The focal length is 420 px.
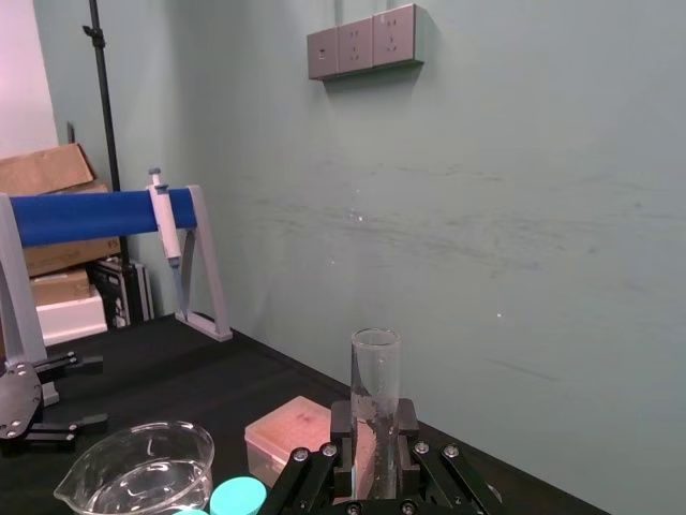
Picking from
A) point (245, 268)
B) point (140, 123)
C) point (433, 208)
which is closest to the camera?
point (433, 208)

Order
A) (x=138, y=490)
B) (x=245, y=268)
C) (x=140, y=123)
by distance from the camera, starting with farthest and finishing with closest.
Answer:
(x=140, y=123) > (x=245, y=268) > (x=138, y=490)

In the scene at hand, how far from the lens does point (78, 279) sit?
1.64 m

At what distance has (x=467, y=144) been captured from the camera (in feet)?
2.36

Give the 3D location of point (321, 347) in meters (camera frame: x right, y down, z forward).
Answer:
(-0.068, 0.213, 1.091)

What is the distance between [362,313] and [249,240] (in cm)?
44.7

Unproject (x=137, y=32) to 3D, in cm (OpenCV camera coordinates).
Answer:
(-72.5, -80.2, 144.7)

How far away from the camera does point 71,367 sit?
0.42 metres

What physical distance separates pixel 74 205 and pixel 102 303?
48.05 inches

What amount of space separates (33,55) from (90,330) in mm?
1630

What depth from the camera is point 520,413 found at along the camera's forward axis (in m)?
0.74

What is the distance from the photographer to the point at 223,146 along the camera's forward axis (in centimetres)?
122.0

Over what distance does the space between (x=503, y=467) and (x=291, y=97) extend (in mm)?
869

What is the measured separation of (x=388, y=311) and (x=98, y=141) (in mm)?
1741

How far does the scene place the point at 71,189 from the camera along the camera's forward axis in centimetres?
164.3

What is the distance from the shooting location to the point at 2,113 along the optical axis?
2.18 metres

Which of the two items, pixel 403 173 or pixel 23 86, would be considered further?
pixel 23 86

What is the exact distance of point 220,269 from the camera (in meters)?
1.37

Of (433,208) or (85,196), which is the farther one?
(433,208)

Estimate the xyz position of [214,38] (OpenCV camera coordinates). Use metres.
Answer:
(-0.363, -0.621, 1.149)

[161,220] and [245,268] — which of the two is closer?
[161,220]

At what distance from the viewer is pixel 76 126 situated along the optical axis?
2.09 metres

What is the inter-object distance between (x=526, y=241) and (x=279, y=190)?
0.63 meters
